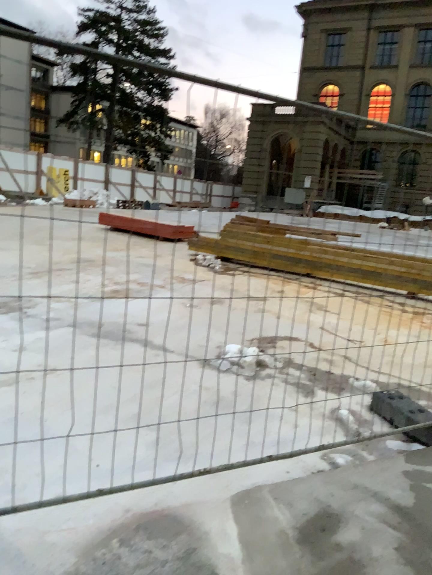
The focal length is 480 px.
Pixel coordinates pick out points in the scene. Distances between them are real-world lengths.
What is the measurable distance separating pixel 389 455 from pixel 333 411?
629 mm

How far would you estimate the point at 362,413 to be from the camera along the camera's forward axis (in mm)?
3555

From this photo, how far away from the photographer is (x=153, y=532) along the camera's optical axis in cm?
214

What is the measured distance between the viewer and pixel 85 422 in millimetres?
2895

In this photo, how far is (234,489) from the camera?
2.49 m

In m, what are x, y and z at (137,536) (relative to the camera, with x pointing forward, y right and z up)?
(2.11, -0.34, -1.13)

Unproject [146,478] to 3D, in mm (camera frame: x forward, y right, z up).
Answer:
(2408, -347, -996)

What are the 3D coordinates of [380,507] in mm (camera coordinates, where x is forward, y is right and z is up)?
(2422, 837, -1150)

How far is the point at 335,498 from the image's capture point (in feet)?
8.11

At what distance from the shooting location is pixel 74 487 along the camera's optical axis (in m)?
2.39

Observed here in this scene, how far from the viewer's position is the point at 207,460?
2.59m

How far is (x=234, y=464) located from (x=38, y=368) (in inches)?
71.8

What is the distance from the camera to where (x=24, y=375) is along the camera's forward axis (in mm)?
3566

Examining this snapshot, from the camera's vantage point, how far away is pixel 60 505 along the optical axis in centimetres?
220
